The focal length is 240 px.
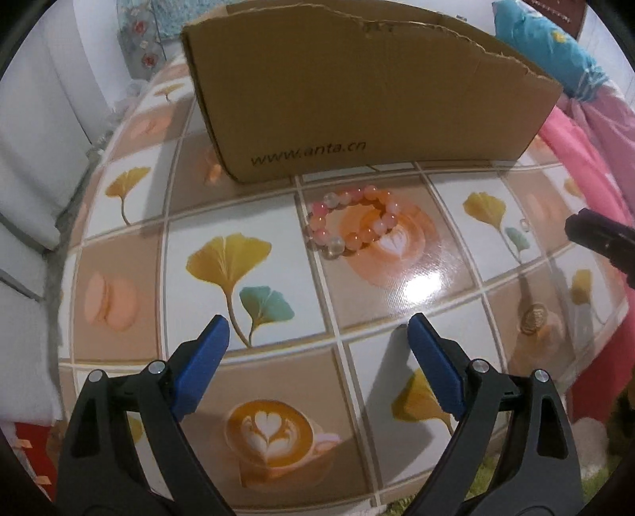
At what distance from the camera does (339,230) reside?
5.67 inches

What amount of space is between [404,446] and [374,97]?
0.620 ft

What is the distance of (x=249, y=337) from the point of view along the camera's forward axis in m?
0.115

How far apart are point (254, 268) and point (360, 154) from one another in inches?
4.07

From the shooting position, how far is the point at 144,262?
131 millimetres

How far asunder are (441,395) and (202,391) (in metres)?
0.091

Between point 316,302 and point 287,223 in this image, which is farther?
point 287,223

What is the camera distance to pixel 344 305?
0.124m

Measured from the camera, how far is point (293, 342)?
0.115m

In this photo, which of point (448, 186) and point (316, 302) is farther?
point (448, 186)

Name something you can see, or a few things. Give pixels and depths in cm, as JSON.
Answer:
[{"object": "open cardboard box", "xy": [357, 99], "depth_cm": 11.5}]

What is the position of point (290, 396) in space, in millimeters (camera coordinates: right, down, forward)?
(-14, 69, 102)

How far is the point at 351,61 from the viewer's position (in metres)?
0.091

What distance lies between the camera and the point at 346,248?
13.9cm

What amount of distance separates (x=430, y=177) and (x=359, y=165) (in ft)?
0.186

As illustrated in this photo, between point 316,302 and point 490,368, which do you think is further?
point 316,302

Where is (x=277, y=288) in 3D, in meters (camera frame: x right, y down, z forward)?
(-0.022, 0.019, 0.127)

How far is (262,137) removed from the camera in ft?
0.417
